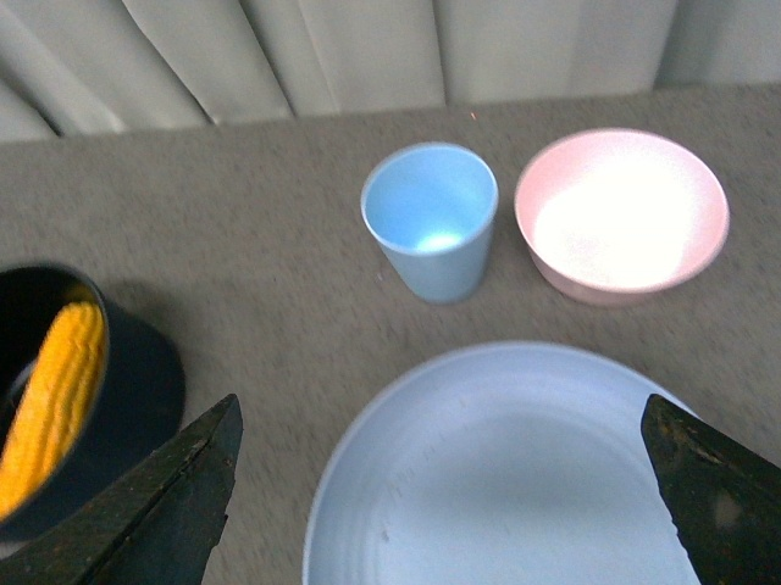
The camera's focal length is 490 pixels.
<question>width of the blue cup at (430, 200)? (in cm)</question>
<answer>7.5</answer>
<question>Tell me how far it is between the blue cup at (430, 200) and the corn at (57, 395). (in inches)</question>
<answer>10.6</answer>
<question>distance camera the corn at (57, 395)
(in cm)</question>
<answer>30.6</answer>
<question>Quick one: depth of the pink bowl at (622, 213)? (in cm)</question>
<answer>33.2</answer>
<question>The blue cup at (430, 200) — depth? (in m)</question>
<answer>0.313</answer>
